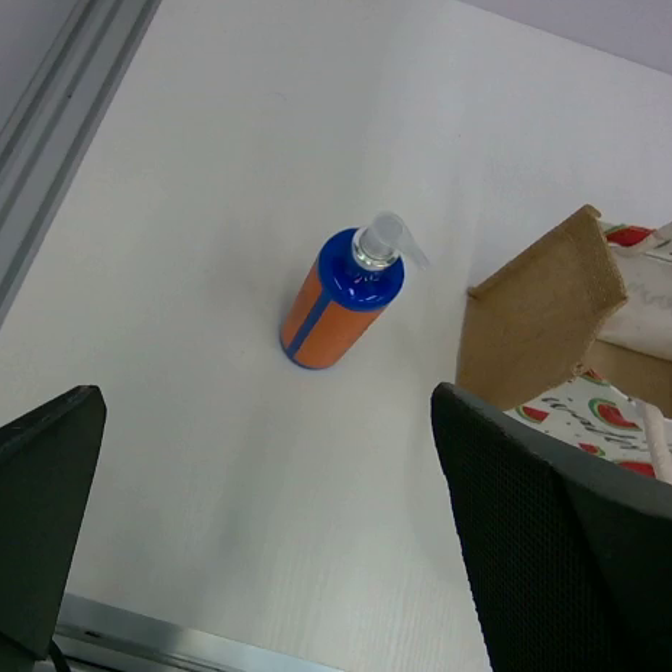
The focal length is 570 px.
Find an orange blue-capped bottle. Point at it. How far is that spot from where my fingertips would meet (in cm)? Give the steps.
Where the fingertips would meet: at (263, 398), depth ≈ 14.9 cm
Orange blue-capped bottle: at (357, 277), depth ≈ 33.7 cm
Ahead = object depth - fingertip depth = 33.7 - 14.9 = 18.8 cm
Right of the fingertips ≈ 5.7 cm
Down from the fingertips ≈ -4.8 cm
Distance = √(ahead² + right² + down²) = √(18.8² + 5.7² + (-4.8)²) = 20.2 cm
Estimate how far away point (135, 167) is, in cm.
50.9
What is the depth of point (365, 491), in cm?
43.6
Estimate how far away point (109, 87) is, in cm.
54.8
